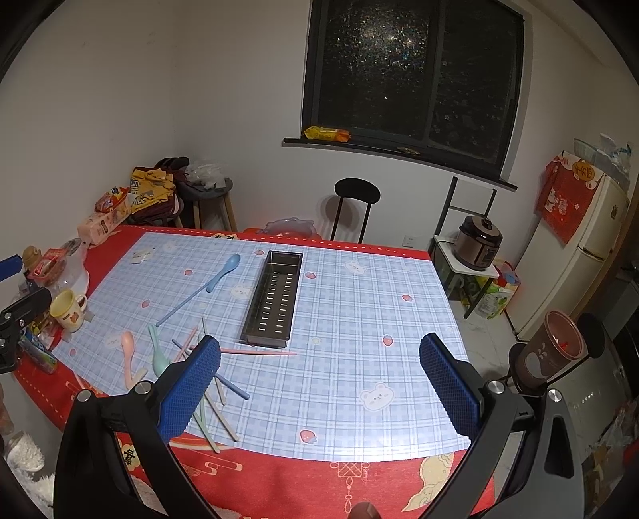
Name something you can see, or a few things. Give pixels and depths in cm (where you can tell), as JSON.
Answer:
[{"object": "yellow mug", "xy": [67, 311]}, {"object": "tray", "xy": [276, 298], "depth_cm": 59.7}]

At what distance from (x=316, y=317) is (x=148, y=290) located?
0.474 meters

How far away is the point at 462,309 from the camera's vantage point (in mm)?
1620

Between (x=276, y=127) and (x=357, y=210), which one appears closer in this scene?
(x=276, y=127)

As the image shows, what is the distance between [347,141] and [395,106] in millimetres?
392

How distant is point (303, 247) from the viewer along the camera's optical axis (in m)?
0.775

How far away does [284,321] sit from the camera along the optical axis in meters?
0.542

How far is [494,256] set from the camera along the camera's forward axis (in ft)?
3.847

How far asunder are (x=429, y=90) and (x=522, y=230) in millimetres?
1298

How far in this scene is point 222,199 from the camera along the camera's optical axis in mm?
1437

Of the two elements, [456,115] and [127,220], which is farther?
[456,115]

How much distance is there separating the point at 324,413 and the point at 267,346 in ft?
0.603

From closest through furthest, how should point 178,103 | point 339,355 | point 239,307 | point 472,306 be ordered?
point 339,355 < point 239,307 < point 178,103 < point 472,306

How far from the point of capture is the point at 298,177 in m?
1.395

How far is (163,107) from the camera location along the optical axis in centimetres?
103.3

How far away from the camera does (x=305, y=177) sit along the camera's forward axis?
4.570 feet

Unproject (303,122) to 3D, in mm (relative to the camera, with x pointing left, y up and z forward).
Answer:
(84, 804, 1212)

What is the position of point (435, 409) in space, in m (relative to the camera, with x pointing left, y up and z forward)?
(-0.231, -0.285, 0.384)
